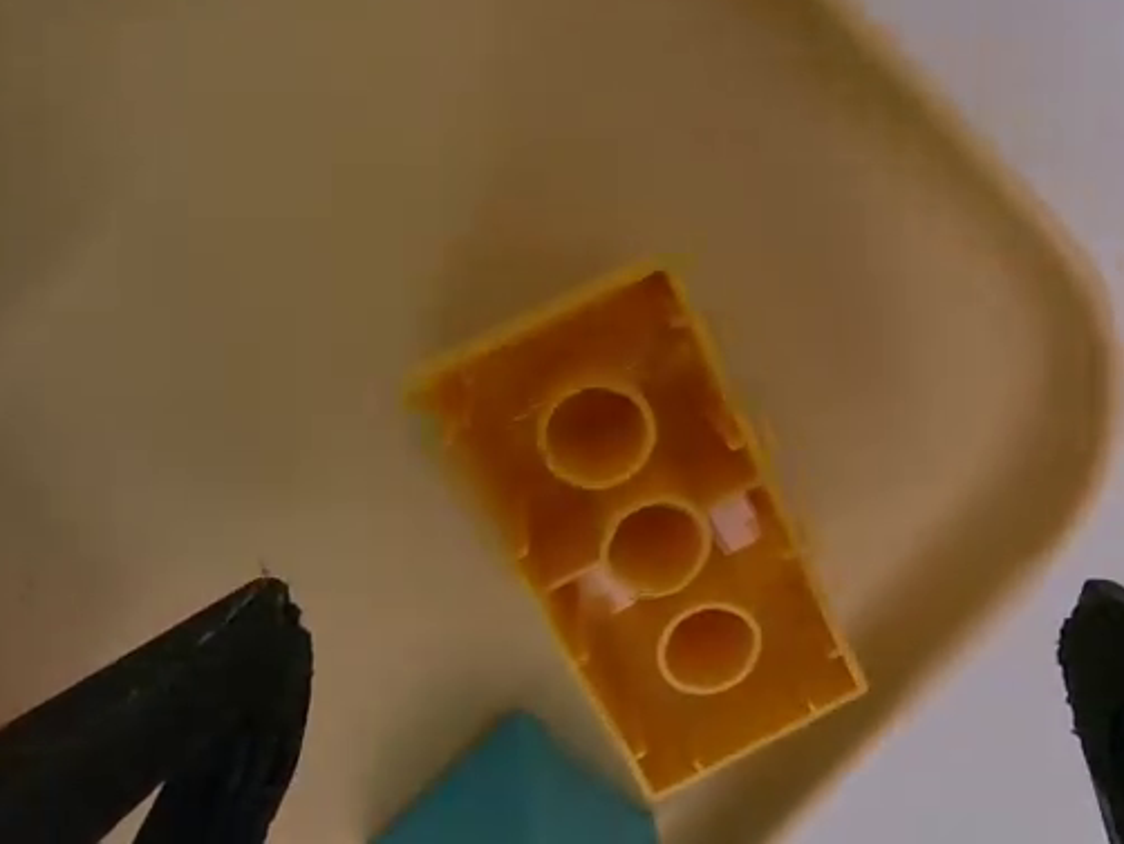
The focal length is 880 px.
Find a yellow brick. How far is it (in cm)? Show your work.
Pixel: (659, 549)
Opposite edges: (531, 588), (767, 470)
Span in pixels = sqrt((767 - 531)^2 + (588 - 470)^2) = 264 px
Physical span ≈ 3.2 cm
Distance from the camera = focal length * physical span / span in pixels = 880 * 3.2 / 264 = 10.7 cm
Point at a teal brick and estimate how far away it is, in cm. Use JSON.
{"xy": [516, 800], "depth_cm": 12.1}
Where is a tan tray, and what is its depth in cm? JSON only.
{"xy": [1024, 207], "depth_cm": 12.2}
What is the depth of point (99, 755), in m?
0.06
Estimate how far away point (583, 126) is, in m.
0.11
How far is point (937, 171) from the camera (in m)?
0.12
